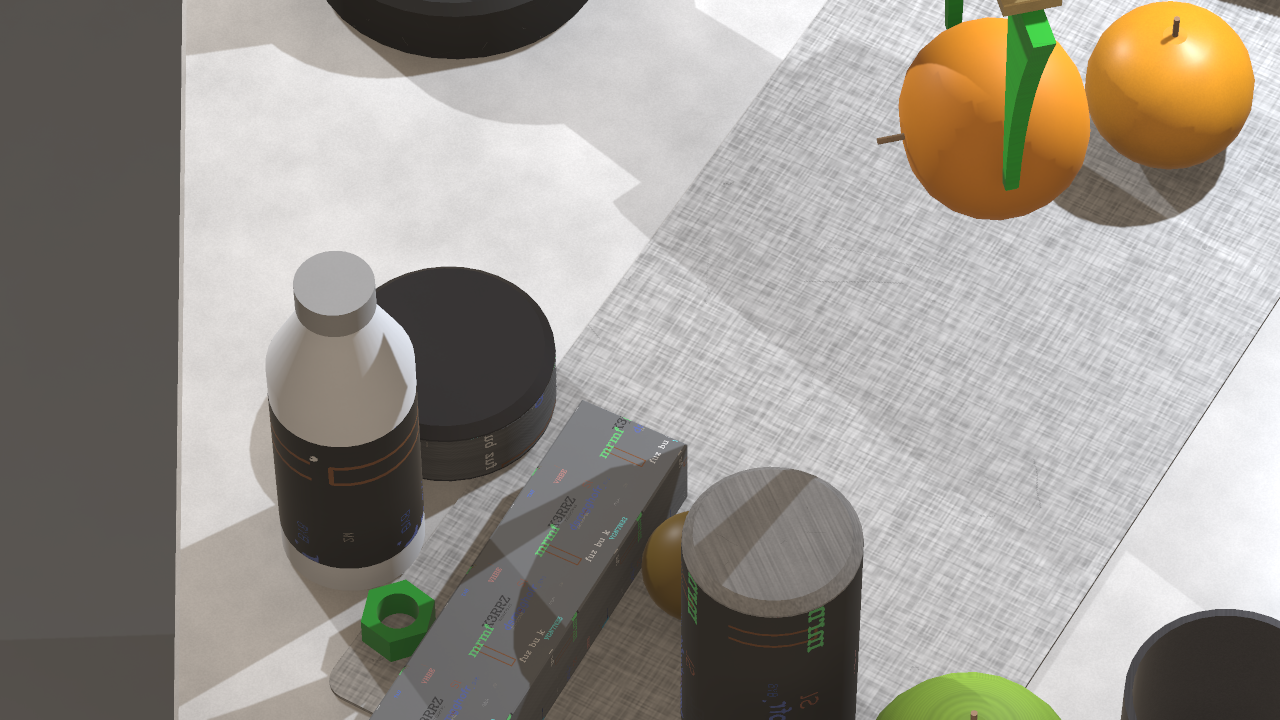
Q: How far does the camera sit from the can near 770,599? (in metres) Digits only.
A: 2.03
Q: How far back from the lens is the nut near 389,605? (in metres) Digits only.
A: 2.17
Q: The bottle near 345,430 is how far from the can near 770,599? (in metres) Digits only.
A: 0.18
